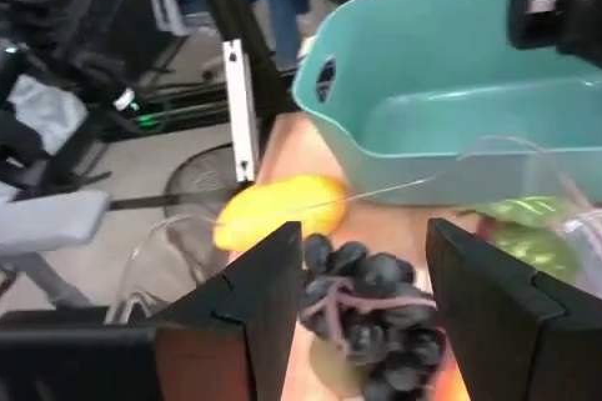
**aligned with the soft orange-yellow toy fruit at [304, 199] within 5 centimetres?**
nope

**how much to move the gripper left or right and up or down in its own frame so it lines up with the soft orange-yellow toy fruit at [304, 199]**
4 centimetres to the left, 8 centimetres down

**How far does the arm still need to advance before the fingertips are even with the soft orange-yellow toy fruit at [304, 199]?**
21 centimetres

